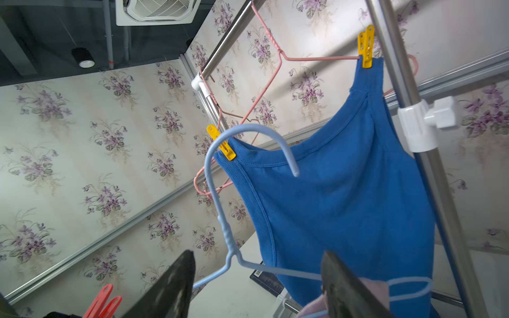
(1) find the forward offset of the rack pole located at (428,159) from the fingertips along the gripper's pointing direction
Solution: approximately 12.0 cm
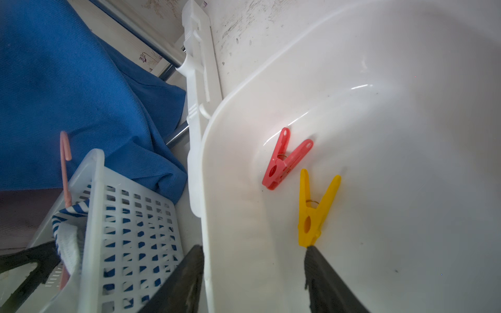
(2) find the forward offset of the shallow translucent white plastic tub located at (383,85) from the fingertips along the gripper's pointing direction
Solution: approximately 7.9 cm
